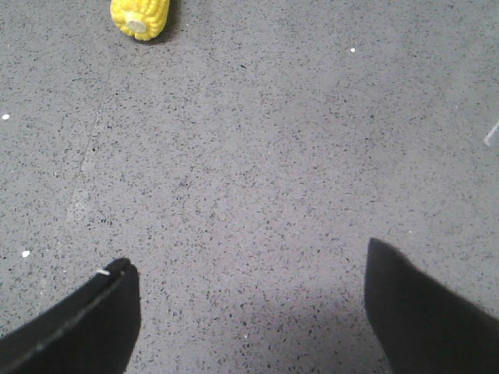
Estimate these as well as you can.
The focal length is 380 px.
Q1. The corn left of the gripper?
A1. Yes.

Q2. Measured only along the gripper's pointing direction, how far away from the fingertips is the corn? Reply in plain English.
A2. Roughly 28.0 centimeters.

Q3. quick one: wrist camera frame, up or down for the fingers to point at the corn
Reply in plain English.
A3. Needs to go up.

